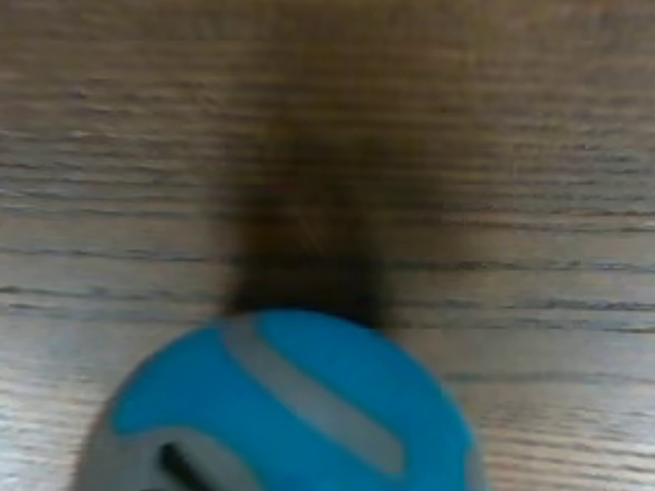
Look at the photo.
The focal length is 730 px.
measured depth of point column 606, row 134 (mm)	117
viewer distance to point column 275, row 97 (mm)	118
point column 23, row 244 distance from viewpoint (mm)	129
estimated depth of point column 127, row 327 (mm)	133
